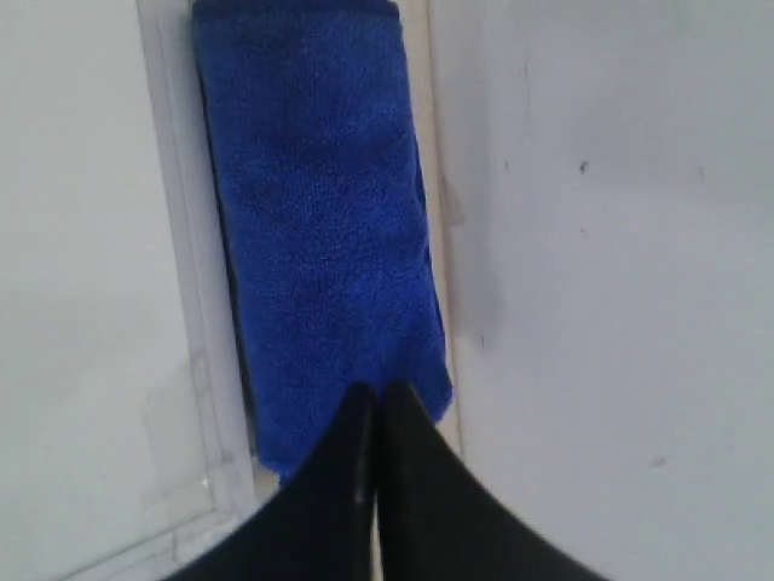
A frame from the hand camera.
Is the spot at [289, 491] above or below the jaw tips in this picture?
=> below
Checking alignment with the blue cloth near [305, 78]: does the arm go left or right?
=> left
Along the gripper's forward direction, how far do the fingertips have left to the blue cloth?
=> 7.5 cm
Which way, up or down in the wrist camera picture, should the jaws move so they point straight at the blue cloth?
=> up
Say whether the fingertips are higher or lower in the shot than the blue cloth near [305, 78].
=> lower
